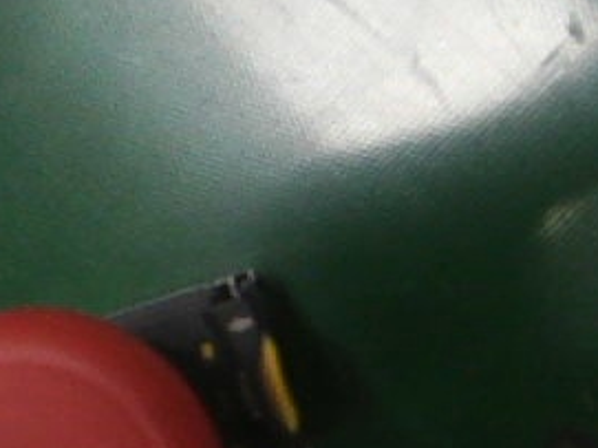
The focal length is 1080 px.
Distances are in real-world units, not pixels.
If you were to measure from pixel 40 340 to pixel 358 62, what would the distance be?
8.0cm

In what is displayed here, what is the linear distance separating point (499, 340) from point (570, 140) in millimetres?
31

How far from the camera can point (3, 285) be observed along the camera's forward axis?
0.552 feet

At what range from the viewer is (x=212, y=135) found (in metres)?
0.163

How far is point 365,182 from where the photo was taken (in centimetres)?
16.2

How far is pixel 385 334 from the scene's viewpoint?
0.162m

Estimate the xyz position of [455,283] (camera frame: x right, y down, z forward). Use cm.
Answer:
(2.3, 0.9, 16.1)

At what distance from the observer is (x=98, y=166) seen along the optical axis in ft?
0.543

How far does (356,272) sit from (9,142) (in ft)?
0.189

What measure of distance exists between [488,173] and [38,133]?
0.069 meters

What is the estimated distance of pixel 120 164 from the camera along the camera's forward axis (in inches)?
6.50

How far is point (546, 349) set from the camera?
6.30 inches

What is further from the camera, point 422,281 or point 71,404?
point 422,281

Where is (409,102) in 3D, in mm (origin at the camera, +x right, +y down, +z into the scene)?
(16, -18, 161)

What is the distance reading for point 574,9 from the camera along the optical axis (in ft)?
0.519

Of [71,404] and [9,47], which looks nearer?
[71,404]

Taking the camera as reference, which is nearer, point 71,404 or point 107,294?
point 71,404

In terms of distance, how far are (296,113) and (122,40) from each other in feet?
0.095

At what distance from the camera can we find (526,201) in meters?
0.159

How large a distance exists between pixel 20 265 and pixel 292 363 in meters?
0.045

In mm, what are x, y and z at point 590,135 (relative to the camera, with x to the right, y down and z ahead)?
(41, -12, 158)
